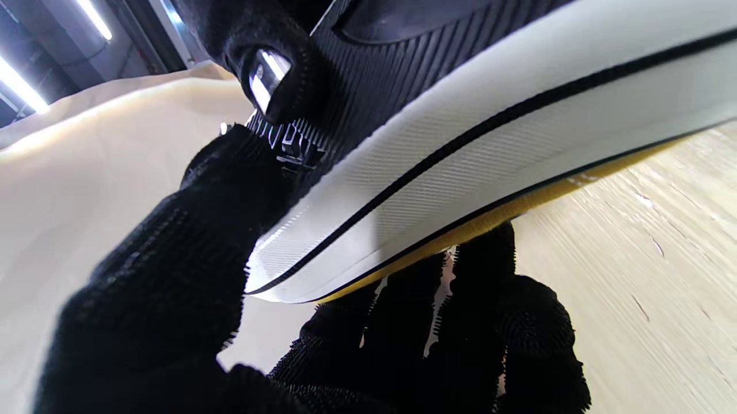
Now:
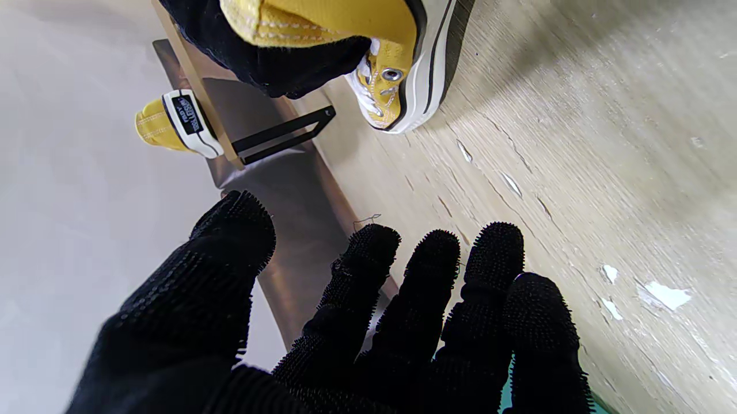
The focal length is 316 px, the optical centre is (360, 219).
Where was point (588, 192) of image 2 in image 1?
out of view
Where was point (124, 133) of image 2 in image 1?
hidden
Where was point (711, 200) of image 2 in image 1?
out of view
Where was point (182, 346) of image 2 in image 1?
on the gripper
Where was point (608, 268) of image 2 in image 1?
out of view
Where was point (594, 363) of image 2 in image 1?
out of view
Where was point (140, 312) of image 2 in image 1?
on the gripper
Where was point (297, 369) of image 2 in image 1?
on the gripper
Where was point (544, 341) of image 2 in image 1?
on the gripper
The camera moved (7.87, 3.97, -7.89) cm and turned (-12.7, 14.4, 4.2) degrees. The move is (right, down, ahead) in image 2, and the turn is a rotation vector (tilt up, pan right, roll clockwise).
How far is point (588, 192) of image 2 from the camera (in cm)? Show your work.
Same point in image 1: out of view, so can't triangulate
Depth ≈ 15.1 cm
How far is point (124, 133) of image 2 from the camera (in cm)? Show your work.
Same point in image 1: hidden, so can't triangulate
Depth ≈ 61.8 cm
